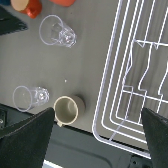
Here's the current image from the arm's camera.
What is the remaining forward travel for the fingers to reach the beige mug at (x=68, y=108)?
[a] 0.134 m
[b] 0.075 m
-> a
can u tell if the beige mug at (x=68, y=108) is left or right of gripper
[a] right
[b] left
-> b
